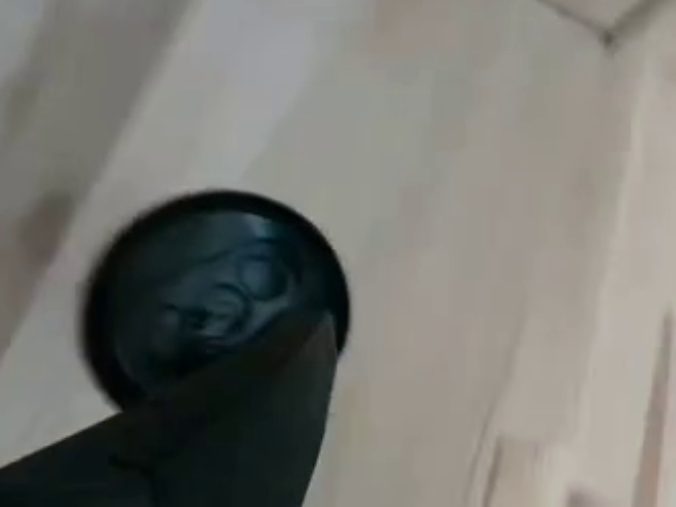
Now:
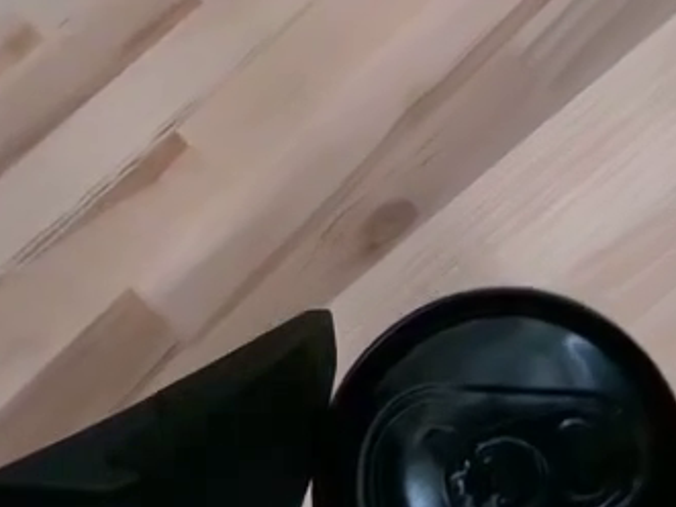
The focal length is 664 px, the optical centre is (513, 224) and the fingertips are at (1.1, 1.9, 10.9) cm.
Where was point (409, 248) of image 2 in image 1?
[82, 231]
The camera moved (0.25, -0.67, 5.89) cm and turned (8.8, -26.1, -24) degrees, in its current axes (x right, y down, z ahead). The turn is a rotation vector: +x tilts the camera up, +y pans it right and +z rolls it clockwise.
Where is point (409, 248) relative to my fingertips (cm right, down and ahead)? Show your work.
Match in image 1: (82, 231)
Lens distortion: small, but the shift is too small to rely on once the turn is undone
Depth by eye ≈ 26.4 cm
Right of the camera = (x − centre x) × depth ÷ focal length = (409 − 513) × 26.4 ÷ 664 = -4.1 cm
Down from the camera = (y − centre y) × depth ÷ focal length = (248 − 224) × 26.4 ÷ 664 = 1.0 cm
From the fingertips = (right, down, depth) − fingertips = (-4.1, 1.0, 26.4) − (1.1, 1.9, 10.9) = (-5.2, -0.9, 15.5) cm
If I closed now, would that point be between the fingertips? no
